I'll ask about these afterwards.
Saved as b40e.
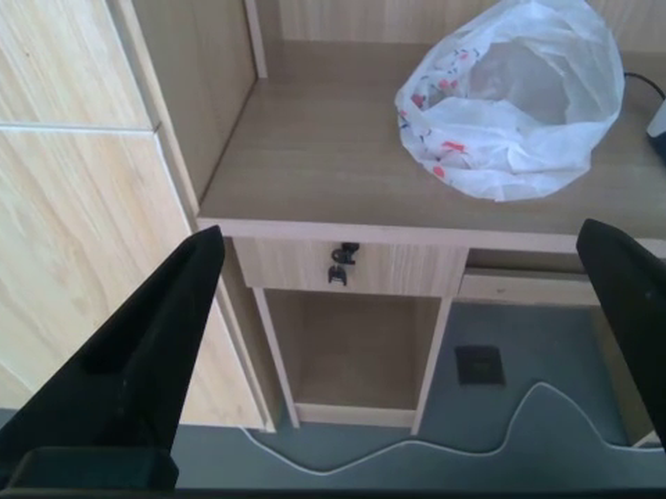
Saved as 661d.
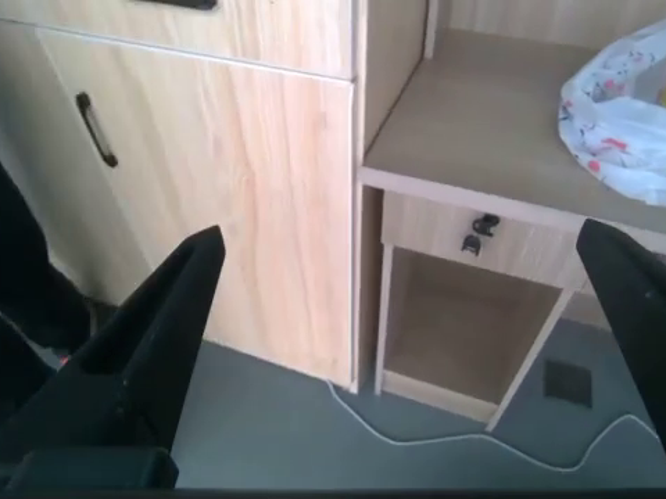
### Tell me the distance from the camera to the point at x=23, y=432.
That's 7.2 cm.

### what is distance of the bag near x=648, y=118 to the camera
Close to 49.3 cm.

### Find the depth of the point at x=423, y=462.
Estimated at 96.0 cm.

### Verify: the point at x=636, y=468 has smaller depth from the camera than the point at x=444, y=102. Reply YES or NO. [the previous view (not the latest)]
NO.

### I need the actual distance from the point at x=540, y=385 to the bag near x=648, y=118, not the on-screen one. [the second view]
Around 74.0 cm, point to point.

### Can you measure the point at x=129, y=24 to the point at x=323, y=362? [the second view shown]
Estimated: 68.6 cm.

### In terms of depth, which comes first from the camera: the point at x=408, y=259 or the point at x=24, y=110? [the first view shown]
The point at x=24, y=110.

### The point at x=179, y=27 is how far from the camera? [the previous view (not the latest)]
The camera is 45.6 cm from the point at x=179, y=27.

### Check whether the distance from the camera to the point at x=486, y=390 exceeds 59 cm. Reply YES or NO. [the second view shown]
YES.

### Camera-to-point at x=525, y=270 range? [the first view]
Depth: 56.3 cm.

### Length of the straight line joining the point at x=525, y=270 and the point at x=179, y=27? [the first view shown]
Just about 47.6 cm.

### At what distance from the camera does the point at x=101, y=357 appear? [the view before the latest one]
The camera is 8.6 cm from the point at x=101, y=357.

